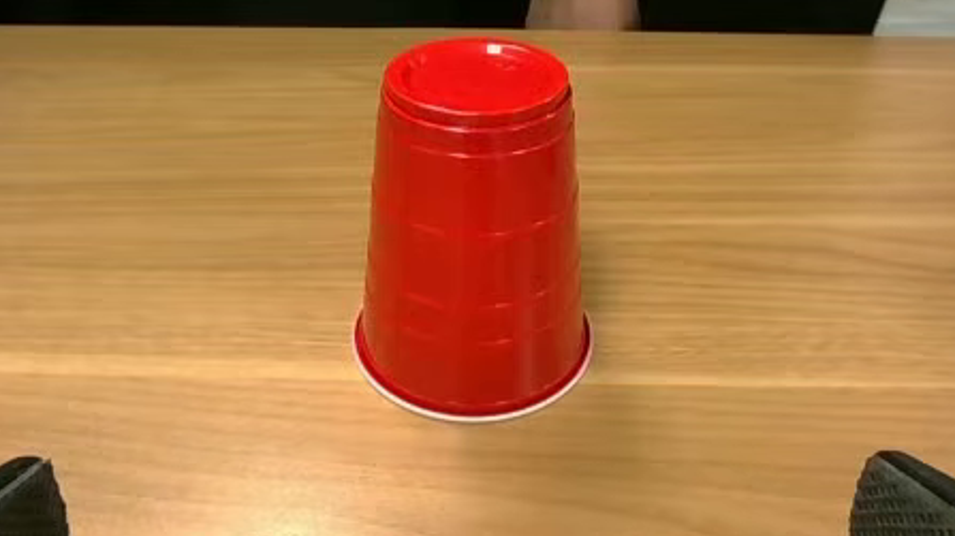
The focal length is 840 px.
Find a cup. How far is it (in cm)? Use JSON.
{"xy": [471, 332], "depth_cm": 28.4}
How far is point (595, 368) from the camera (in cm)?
32.2
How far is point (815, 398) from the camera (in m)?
0.309
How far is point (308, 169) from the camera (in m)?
0.447
